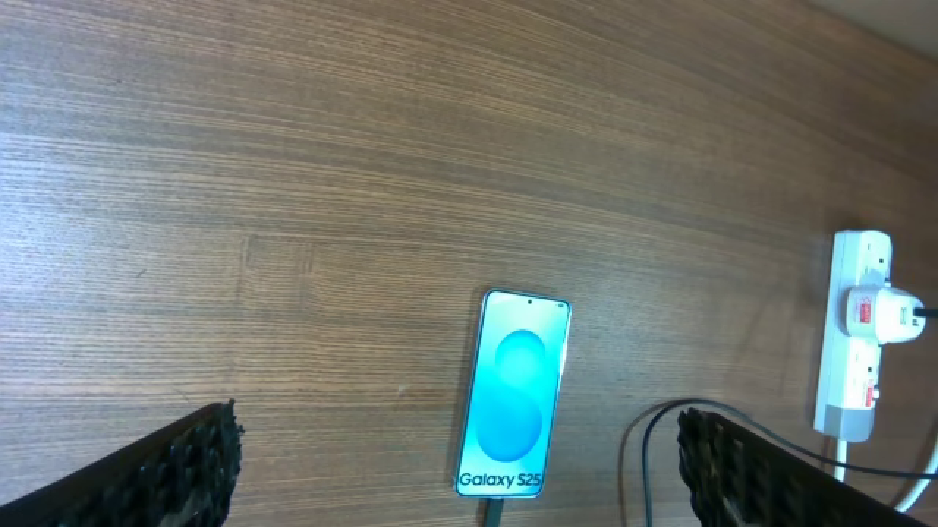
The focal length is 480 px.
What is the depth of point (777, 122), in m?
0.449
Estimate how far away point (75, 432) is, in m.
0.254
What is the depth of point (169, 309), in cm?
27.0
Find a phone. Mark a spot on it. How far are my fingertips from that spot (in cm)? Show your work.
Where the fingertips would meet: at (465, 432), depth ≈ 9.5 cm
Phone: at (525, 319), depth ≈ 34.3 cm
Ahead = object depth − fingertip depth = 34.3 − 9.5 = 24.8 cm
Right of the fingertips ≈ 4.1 cm
Down from the fingertips ≈ 0.6 cm
Distance = √(ahead² + right² + down²) = √(24.8² + 4.1² + 0.6²) = 25.1 cm
